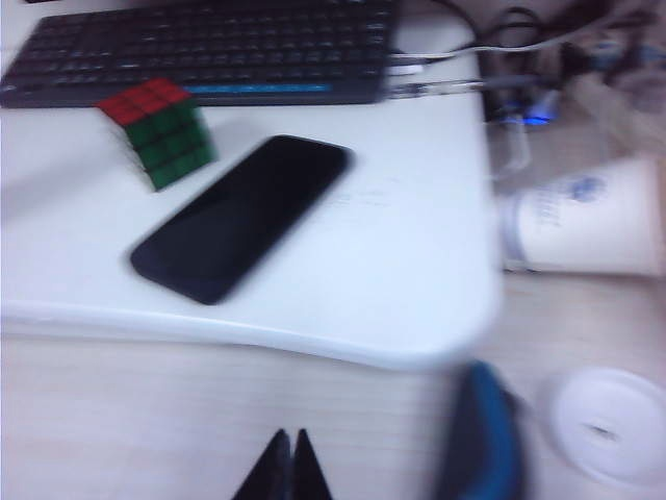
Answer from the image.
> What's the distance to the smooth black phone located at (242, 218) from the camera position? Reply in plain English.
Measured from the camera, the smooth black phone located at (242, 218) is 32.3 centimeters away.
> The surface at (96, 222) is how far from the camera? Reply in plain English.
The surface at (96, 222) lies at roughly 36.1 centimeters from the camera.
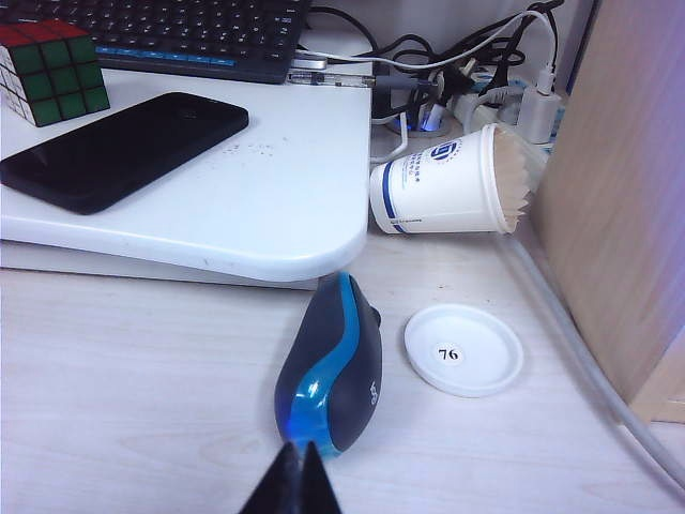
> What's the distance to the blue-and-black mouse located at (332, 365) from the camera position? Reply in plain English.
Measured from the camera, the blue-and-black mouse located at (332, 365) is 21.3 centimeters away.
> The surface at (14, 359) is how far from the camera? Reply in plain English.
The surface at (14, 359) lies at roughly 26.9 centimeters from the camera.
